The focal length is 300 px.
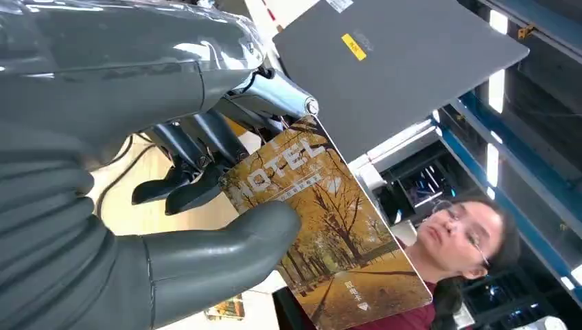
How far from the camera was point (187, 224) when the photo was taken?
0.48 m

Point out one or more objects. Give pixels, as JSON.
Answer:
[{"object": "card", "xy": [329, 227]}]
